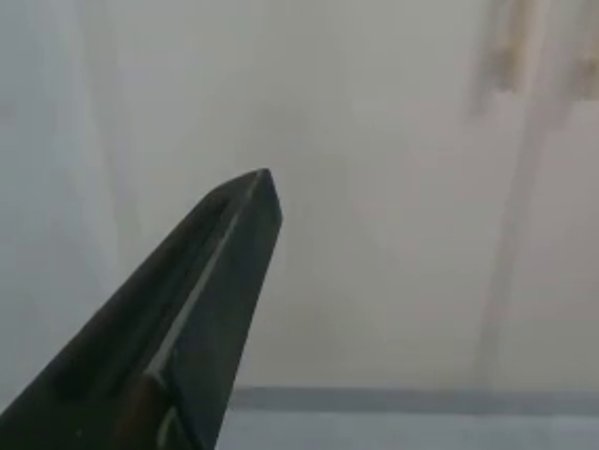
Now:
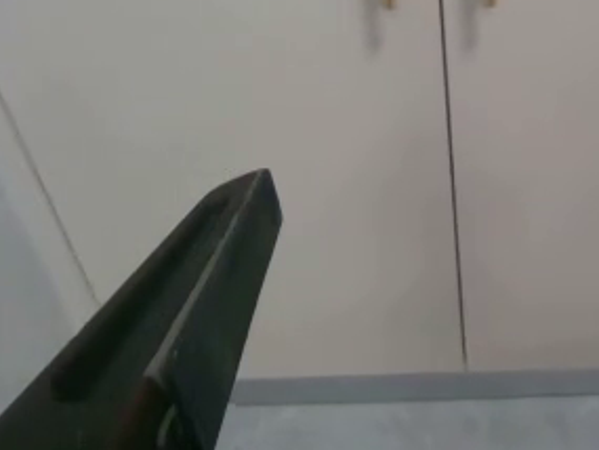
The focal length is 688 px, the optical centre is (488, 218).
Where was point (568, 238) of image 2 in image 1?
[595, 284]
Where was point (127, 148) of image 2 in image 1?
[221, 172]
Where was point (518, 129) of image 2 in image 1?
[579, 193]
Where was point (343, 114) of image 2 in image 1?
[435, 165]
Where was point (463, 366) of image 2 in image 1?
[474, 385]
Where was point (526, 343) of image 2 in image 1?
[535, 368]
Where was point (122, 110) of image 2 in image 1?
[229, 138]
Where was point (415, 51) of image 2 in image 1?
[513, 121]
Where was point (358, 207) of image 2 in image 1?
[423, 243]
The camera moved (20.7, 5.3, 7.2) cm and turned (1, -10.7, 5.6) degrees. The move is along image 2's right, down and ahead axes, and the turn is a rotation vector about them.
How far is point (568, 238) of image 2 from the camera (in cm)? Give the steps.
In image 1: (595, 284)
Lens distortion: small
With the camera's turn undone = (595, 284) rotated by (-1, 10.7, -5.6) degrees = (739, 282)
Shift in x = 739 - 568 = 171 px
Pixels from centre = 739 - 488 = 251 px
Depth = (focal length * move right - pixels from centre * move ahead) / shift = (688 * 20.7 - 251 * 7.2) / 171 = (14241.6 - 1807.2) / 171 = 12434.4 / 171 = 72.7 cm
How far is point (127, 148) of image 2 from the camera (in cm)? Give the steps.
In image 1: (221, 172)
Lens distortion: small
With the camera's turn undone = (221, 172) rotated by (-1, 10.7, -5.6) degrees = (358, 205)
Shift in x = 358 - 127 = 231 px
Pixels from centre = 358 - 488 = -130 px
Depth = (focal length * move right - pixels from centre * move ahead) / shift = (688 * 20.7 - (-130) * 7.2) / 231 = (14241.6 - (-936)) / 231 = 15177.6 / 231 = 65.7 cm
